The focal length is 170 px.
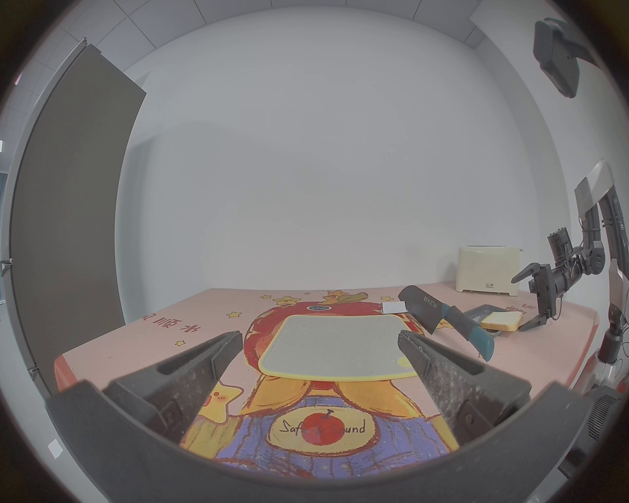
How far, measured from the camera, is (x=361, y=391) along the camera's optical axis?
16.0 cm

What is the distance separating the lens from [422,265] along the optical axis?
0.622 meters

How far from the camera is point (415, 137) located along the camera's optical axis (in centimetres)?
60.4

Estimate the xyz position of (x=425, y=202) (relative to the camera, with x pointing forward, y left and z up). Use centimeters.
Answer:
(61.9, -45.9, 19.5)

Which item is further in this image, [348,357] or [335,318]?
[335,318]

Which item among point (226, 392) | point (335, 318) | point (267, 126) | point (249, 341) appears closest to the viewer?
point (226, 392)

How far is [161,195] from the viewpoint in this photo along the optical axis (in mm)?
619

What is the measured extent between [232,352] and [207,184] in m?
0.741

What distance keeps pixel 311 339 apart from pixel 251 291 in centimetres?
38.5

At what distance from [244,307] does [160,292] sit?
568 mm

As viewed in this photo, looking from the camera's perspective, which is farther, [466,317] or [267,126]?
[267,126]

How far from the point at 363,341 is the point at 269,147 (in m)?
0.714

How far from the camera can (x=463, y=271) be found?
18.63 inches

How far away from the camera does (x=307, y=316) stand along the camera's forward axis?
0.383 metres

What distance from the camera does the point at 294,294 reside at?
0.573 m

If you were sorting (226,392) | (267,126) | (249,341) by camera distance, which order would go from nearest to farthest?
(226,392), (249,341), (267,126)

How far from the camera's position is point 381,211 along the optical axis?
0.620m

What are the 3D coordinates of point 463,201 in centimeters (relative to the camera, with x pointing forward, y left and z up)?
(61.7, -69.0, 22.2)

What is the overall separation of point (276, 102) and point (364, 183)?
1.764 ft

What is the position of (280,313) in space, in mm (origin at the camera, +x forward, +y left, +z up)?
(407, 82, -159)

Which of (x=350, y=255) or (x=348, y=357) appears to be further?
(x=350, y=255)

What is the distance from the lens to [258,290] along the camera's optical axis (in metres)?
0.624

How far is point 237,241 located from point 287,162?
1.177ft
